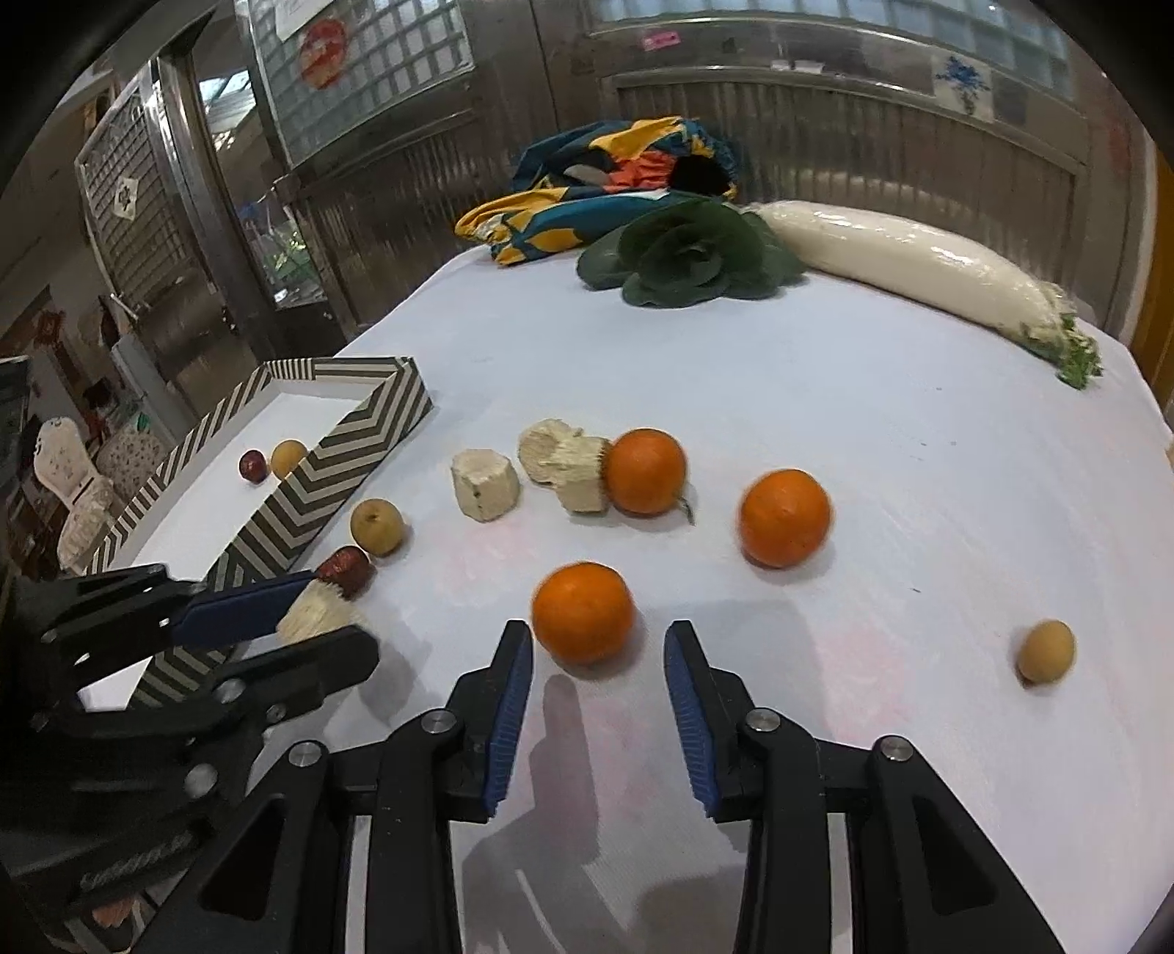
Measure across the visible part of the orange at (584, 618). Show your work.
True size ≈ 3.2 cm
Opposite edges: (567, 565), (600, 665)
Size in pixels = √((600 - 567)² + (665 - 565)²) = 105 px
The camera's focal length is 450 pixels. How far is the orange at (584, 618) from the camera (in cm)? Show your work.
Distance from the camera = focal length × true size / size in pixels = 450 × 3.2 / 105 = 13.7 cm
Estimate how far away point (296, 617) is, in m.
0.114
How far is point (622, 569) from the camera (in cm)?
16.3
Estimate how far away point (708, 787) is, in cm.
6.8
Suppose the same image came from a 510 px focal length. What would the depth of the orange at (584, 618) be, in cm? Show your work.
Distance from the camera = focal length × true size / size in pixels = 510 × 3.2 / 105 = 15.5 cm
